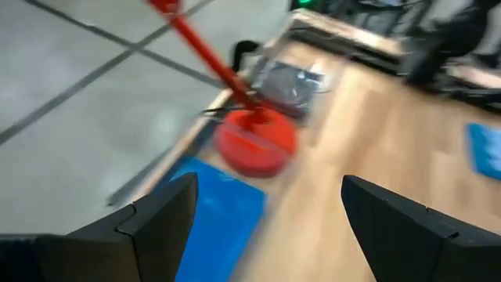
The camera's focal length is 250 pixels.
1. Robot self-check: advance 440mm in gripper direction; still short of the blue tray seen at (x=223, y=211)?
No
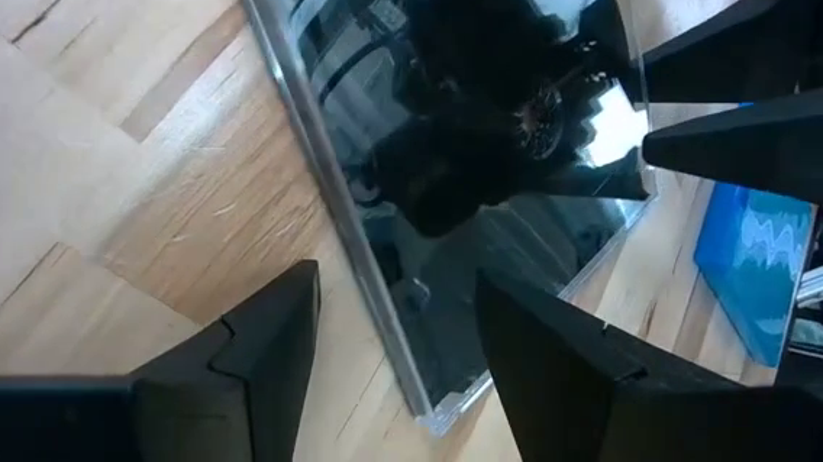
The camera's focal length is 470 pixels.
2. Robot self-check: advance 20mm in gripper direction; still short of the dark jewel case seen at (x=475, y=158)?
Yes
